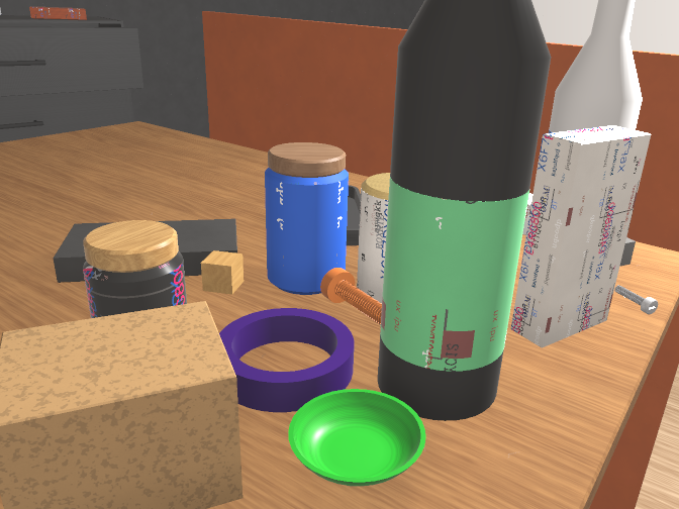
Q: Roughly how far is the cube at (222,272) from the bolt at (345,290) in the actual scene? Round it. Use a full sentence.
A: A straight line from the cube at (222,272) to the bolt at (345,290) would be 0.11 m long.
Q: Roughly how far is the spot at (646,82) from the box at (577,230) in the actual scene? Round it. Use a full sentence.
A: A straight line from the spot at (646,82) to the box at (577,230) would be 0.49 m long.
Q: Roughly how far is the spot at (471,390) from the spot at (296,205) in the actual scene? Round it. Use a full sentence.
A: A straight line from the spot at (471,390) to the spot at (296,205) would be 0.22 m long.
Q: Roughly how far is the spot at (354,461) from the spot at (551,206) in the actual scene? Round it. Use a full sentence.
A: A straight line from the spot at (354,461) to the spot at (551,206) would be 0.24 m long.
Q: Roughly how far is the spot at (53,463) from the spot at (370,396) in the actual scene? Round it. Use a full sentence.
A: A straight line from the spot at (53,463) to the spot at (370,396) would be 0.19 m long.
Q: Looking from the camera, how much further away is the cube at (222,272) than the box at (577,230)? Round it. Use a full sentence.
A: The difference in camera distance, the cube at (222,272) minus the box at (577,230), is 0.10 m.
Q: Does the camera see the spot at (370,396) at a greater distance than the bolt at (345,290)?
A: no
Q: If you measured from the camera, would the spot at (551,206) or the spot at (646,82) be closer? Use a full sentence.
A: Out of the spot at (551,206) and the spot at (646,82), closest to the camera is the spot at (551,206).
